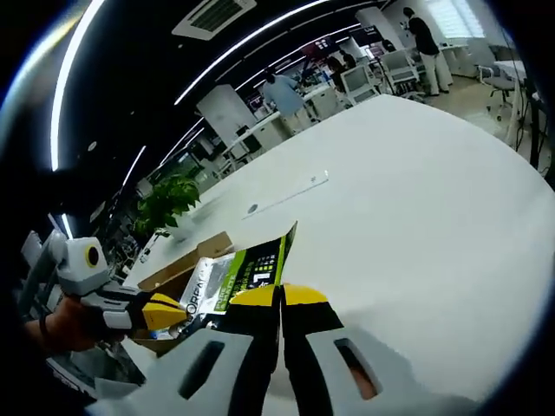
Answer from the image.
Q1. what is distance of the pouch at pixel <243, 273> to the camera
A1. 6.5 inches

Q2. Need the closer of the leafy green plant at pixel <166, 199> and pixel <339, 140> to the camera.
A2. pixel <339, 140>

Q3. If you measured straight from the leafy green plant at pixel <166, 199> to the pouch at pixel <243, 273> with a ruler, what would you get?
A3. 27.4 inches

